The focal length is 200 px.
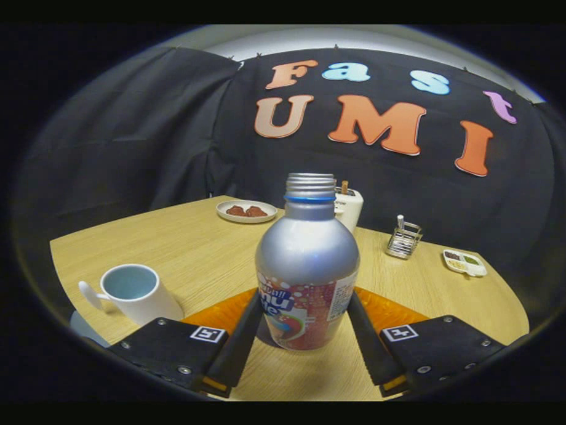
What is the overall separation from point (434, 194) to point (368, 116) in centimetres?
41.2

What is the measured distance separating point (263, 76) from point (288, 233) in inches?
40.67

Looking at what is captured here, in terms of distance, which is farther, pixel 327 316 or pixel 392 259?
pixel 392 259

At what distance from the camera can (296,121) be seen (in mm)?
761

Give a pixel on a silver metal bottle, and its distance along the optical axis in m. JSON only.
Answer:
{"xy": [306, 262], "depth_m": 0.091}

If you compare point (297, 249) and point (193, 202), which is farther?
point (193, 202)

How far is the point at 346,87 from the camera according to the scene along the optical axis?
0.62 m

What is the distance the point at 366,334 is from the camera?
0.08m

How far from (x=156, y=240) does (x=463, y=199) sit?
0.97 m

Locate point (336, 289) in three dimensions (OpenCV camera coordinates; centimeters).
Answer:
(2.7, 4.6, 9.4)

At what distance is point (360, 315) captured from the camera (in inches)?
3.68

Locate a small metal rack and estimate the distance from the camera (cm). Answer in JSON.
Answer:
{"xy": [403, 241], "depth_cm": 46.7}

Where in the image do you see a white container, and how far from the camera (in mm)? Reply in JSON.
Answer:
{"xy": [350, 207], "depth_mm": 491}

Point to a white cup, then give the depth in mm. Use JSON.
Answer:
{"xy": [137, 293], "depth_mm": 181}

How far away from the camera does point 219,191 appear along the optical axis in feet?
3.20

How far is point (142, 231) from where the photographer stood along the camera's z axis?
42.2 cm

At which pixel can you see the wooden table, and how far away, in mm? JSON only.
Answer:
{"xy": [195, 238], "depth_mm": 450}

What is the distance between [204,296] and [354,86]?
0.88m

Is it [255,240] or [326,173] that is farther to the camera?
[326,173]

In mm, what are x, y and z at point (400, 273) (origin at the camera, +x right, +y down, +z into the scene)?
(274, 162, 394)

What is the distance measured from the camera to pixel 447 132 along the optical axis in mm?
484

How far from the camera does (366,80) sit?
1.876 feet

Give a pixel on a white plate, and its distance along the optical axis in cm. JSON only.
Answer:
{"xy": [246, 210], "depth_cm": 68.9}
